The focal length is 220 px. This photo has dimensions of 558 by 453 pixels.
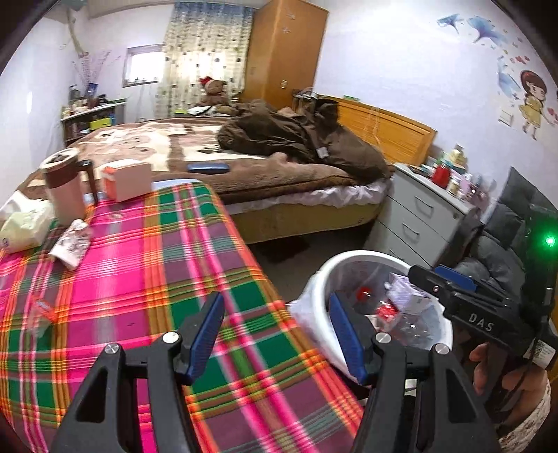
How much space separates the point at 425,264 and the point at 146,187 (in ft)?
3.285

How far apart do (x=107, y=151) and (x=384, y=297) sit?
3.880 feet

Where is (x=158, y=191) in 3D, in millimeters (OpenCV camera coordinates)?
(-240, -103, 387)

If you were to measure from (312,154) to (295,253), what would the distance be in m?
0.485

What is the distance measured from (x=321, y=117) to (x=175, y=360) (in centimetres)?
93.3

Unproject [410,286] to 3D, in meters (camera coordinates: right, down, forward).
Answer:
(0.211, 0.070, 0.285)

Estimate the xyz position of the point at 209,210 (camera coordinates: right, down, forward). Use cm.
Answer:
(-11.6, -5.4, 36.2)

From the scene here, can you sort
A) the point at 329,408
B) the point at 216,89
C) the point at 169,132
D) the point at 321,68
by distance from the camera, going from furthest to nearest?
the point at 216,89 → the point at 321,68 → the point at 169,132 → the point at 329,408

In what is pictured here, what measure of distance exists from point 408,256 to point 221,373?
92.7 cm

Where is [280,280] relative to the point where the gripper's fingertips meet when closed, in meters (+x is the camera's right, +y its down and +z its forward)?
(0.018, 0.134, 0.794)

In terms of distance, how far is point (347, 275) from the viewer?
35.1cm

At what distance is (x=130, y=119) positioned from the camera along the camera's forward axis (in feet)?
5.687

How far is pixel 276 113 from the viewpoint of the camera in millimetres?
827

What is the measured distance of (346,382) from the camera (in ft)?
0.615

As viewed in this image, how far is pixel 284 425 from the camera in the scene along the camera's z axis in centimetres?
13.3

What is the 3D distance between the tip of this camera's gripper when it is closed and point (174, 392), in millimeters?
89

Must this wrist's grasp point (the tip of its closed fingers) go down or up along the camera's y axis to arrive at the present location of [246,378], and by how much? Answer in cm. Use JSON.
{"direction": "down", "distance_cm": 9.0}

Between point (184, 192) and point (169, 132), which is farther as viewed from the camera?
point (169, 132)

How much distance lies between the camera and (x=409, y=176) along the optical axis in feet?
2.452

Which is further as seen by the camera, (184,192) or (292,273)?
(292,273)

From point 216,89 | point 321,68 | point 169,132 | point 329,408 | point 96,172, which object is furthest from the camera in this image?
point 216,89

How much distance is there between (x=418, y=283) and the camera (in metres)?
0.159

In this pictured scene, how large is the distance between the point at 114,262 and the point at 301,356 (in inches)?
10.44

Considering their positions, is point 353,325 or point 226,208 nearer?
point 353,325

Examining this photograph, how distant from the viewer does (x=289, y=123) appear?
870 mm

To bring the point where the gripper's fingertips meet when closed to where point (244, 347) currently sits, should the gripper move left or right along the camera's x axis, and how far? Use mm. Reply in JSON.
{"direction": "left", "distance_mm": 30}

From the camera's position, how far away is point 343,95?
1.449 m
